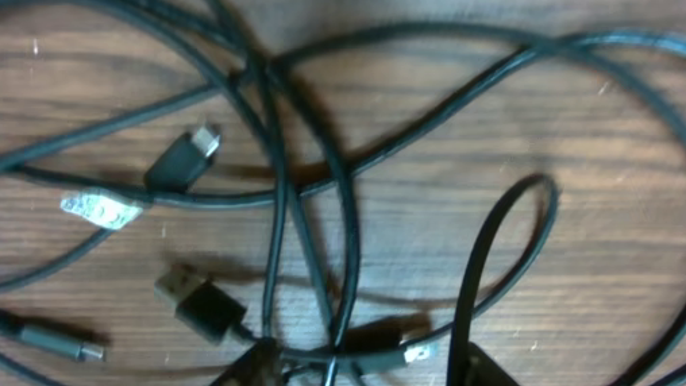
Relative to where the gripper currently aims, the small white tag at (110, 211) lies 8.2 centimeters left and 1.0 centimeters up.
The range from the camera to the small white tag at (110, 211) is 13.9 centimeters.
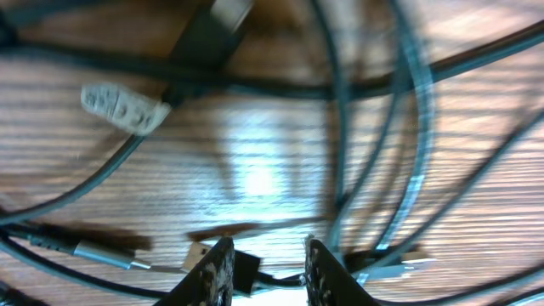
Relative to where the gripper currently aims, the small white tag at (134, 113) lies 3.7 centimeters left and 4.9 centimeters up.
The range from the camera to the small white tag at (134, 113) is 7.6 centimeters.
